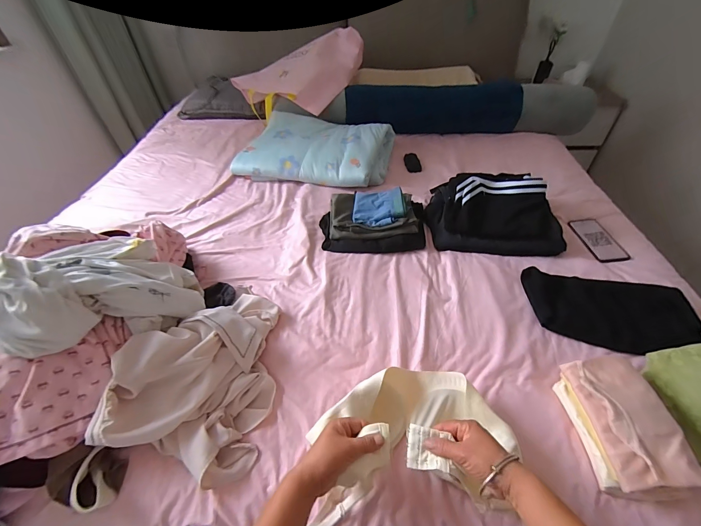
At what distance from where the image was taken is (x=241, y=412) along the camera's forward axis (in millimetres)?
564

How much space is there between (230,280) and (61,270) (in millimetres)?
321

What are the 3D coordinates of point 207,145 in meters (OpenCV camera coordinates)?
(-0.610, -0.500, 1.354)

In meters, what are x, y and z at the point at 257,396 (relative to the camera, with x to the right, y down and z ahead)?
(-0.169, 0.242, 0.577)

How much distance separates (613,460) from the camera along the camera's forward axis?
464 millimetres

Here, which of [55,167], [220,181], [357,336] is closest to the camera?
[357,336]

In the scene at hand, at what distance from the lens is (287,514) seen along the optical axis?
358 mm

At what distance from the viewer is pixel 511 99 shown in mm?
1231

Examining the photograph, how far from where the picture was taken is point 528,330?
66.4 centimetres

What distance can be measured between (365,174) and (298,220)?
10.48 inches

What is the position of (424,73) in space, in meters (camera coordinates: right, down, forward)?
(0.357, -0.918, 1.538)

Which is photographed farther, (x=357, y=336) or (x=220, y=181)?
(x=220, y=181)

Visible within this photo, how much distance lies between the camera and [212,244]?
2.893 feet

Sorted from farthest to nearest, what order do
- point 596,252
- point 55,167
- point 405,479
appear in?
1. point 55,167
2. point 596,252
3. point 405,479

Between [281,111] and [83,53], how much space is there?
101.5 cm

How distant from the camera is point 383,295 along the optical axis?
0.74 m

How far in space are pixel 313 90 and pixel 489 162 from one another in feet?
2.46

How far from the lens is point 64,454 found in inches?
19.48

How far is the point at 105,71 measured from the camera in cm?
155.3

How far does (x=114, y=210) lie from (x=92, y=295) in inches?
23.86

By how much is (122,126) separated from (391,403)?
2004 millimetres

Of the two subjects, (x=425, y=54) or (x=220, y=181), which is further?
(x=425, y=54)
